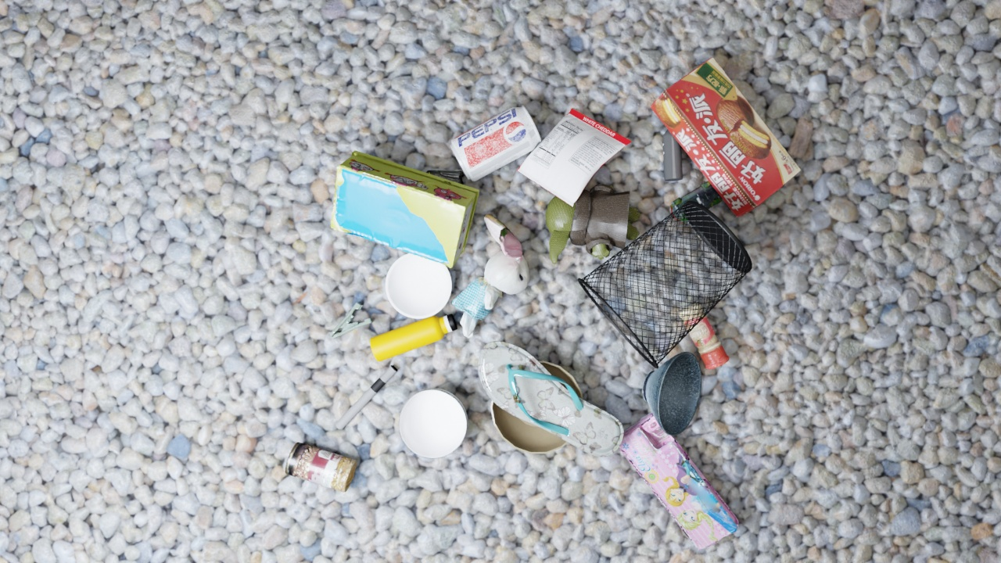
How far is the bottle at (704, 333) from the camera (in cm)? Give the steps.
Edges: (688, 307), (720, 366)
Actual size across the view ≈ 11.1 cm
Size in the image = √((720 − 688)² + (366 − 307)²) = 67 px
Focal length ≈ 720 px
Depth = focal length × actual size ÷ size in the image = 720 × 11.1 ÷ 67 = 119.3 cm
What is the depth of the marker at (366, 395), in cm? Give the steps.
Edges: (397, 365), (337, 428)
Actual size across the view ≈ 14.8 cm
Size in the image = √((397 − 337)² + (428 − 365)²) = 87 px
Depth = focal length × actual size ÷ size in the image = 720 × 14.8 ÷ 87 = 122.5 cm
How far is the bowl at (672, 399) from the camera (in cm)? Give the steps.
Edges: (674, 355), (674, 436)
Actual size across the view ≈ 13.1 cm
Size in the image = 436 − 355 = 81 px
Depth = focal length × actual size ÷ size in the image = 720 × 13.1 ÷ 81 = 116.4 cm
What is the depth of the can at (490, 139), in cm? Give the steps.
Edges: (458, 162), (534, 122)
Actual size across the view ≈ 14.3 cm
Size in the image = √((534 − 458)² + (162 − 122)²) = 86 px
Depth = focal length × actual size ÷ size in the image = 720 × 14.3 ÷ 86 = 119.7 cm
